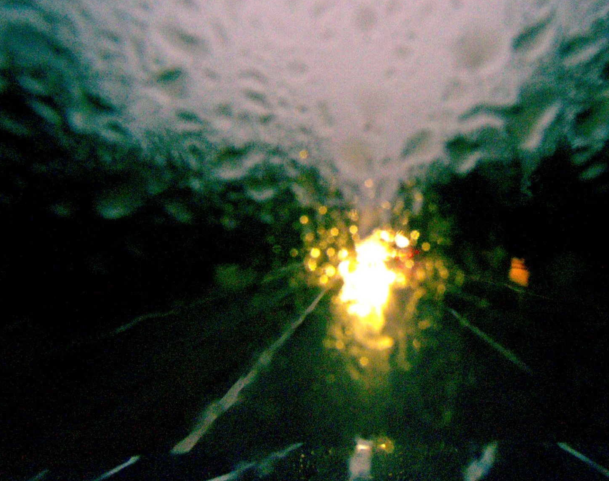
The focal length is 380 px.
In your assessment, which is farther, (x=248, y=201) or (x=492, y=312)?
(x=248, y=201)

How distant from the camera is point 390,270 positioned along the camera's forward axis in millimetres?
24778

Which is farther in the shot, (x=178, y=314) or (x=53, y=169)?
(x=53, y=169)

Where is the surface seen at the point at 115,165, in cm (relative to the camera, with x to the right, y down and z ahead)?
(-692, -280, 1573)

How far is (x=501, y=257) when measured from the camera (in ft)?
106

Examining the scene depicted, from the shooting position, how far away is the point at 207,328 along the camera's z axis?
30.1ft

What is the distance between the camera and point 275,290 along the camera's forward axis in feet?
53.3

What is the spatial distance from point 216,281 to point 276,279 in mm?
3284

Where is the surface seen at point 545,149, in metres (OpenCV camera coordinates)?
(27.77, -10.57, 40.94)

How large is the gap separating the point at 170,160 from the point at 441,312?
7635 centimetres

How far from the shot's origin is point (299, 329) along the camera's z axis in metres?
7.95

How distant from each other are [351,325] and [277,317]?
250 centimetres

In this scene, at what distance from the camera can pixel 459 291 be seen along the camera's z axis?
12387 mm

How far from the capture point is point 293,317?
9.84 meters

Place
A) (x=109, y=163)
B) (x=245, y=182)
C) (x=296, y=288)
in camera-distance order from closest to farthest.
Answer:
(x=109, y=163), (x=296, y=288), (x=245, y=182)

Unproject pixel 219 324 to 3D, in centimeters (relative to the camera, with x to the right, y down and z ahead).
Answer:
(-197, 199, 950)

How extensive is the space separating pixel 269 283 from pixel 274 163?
5246 centimetres

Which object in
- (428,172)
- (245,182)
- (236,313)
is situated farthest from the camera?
(428,172)

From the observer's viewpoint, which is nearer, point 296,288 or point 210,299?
point 210,299

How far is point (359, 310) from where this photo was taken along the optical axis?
32.5 feet

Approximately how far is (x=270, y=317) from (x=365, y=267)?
73.9 ft

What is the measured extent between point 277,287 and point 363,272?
1525 centimetres

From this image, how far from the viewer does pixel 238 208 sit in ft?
94.0
